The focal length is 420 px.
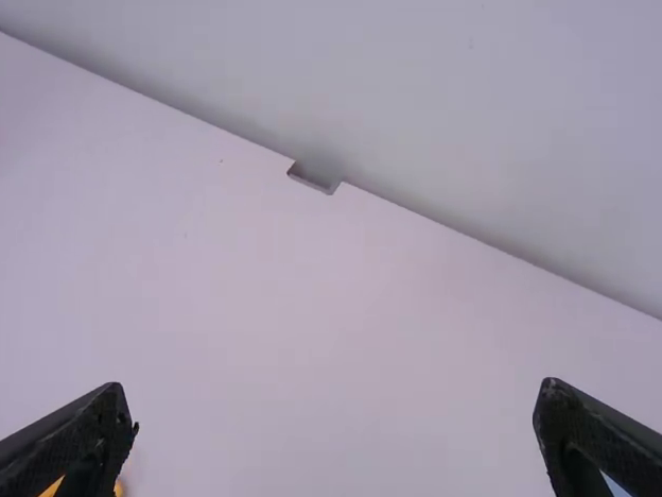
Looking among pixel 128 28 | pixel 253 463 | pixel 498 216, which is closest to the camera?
pixel 253 463

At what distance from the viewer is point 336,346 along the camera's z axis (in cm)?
39.5

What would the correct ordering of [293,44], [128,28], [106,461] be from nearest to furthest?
[106,461] < [293,44] < [128,28]

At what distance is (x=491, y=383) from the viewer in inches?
15.51

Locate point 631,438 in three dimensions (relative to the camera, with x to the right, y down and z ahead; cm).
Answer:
(4.8, 3.0, 6.5)

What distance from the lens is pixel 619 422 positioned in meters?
0.070

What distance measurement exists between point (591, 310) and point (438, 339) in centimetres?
19.2

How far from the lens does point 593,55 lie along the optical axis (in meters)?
0.350

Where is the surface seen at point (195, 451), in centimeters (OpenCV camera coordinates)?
(-10.7, 16.1, 32.5)

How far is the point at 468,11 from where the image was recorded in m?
0.366

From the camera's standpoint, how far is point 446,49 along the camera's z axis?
39.5 centimetres

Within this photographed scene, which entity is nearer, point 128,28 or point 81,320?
point 81,320

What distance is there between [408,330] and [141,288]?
266 millimetres

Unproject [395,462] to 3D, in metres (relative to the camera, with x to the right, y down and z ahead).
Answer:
(0.053, 0.177, 0.341)

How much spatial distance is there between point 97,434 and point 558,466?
94 mm

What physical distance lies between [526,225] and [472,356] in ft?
0.588

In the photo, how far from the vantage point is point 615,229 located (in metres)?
0.444

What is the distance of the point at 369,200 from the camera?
51.6cm

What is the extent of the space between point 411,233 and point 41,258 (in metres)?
0.391

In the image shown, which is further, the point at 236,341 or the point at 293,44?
the point at 293,44

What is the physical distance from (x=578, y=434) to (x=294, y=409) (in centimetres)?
30.6

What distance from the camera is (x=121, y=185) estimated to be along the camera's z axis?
0.474 m
